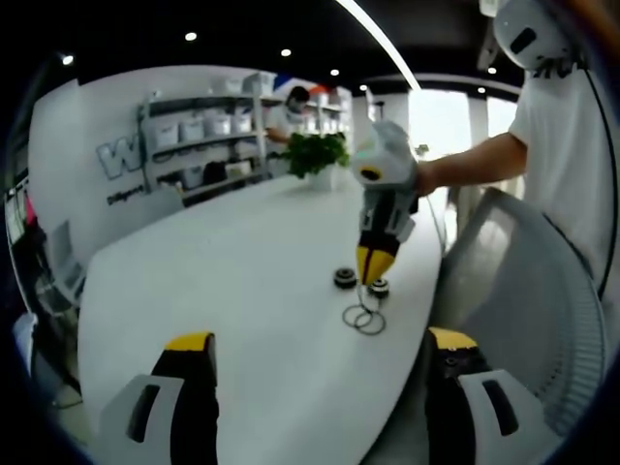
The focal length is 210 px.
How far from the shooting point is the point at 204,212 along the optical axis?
869 millimetres

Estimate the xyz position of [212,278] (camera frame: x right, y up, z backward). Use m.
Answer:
(-0.218, -0.086, -0.391)

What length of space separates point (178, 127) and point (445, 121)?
17.270 ft

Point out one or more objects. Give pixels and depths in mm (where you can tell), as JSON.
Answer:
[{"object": "grey mesh chair", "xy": [523, 292]}, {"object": "leafy plant", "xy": [316, 152], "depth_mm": 901}]

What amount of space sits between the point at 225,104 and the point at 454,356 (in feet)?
9.842

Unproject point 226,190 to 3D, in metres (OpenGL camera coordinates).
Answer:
(-1.274, 0.674, -2.678)

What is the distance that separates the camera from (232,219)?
0.729m

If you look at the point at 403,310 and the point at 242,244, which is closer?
the point at 403,310

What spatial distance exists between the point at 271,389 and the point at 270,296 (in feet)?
0.558

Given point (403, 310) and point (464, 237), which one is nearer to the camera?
point (403, 310)

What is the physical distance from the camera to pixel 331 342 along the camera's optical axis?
0.805ft

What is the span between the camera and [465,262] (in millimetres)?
299

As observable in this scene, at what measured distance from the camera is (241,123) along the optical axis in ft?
6.943

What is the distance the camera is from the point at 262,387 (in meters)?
0.187

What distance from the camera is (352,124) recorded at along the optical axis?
4.669 m

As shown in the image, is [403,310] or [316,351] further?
[403,310]

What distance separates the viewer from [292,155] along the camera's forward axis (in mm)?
937

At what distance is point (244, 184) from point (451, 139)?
467.6 cm
